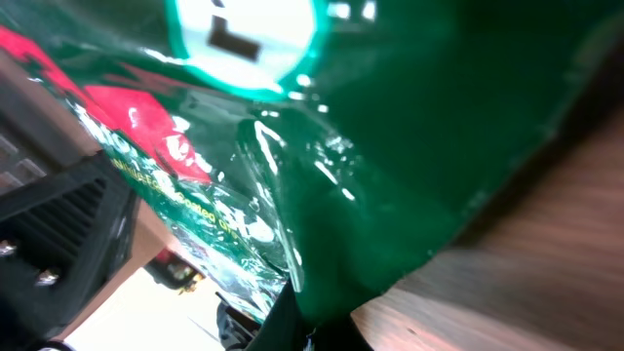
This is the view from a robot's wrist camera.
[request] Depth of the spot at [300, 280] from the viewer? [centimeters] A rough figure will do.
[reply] 7 centimeters
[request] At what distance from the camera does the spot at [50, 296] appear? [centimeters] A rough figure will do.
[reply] 15 centimeters
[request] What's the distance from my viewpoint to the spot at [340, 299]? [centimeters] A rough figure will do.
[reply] 8 centimeters
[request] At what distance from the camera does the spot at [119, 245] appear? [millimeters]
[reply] 177 millimeters
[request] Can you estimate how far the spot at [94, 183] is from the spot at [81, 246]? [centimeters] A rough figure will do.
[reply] 3 centimeters
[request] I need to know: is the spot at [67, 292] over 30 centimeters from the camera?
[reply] nope
